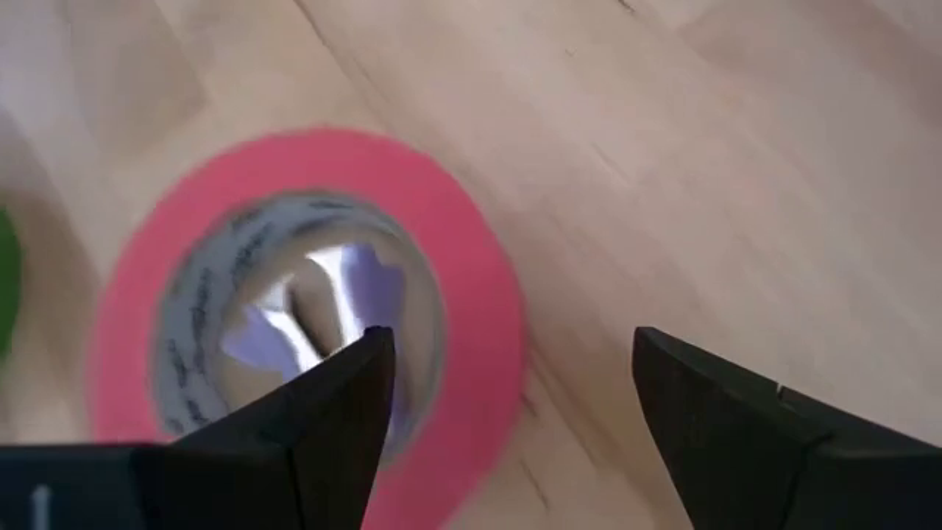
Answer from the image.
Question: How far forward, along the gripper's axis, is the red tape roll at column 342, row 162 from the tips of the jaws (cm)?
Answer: Approx. 3.5 cm.

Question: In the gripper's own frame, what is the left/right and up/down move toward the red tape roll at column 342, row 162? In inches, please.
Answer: Left: 1.8 in, up: 1.5 in.

